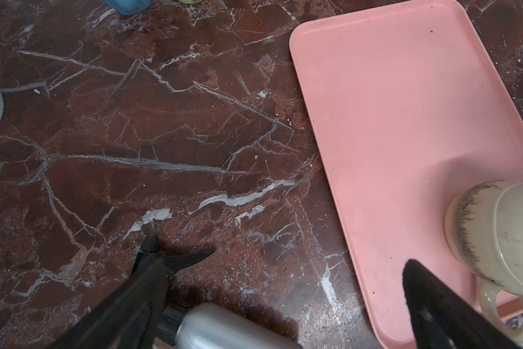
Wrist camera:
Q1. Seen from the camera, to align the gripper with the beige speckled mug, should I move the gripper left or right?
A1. right

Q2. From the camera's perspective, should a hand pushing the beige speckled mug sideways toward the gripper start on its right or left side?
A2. right

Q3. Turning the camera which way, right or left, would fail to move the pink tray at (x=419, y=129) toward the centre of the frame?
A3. left

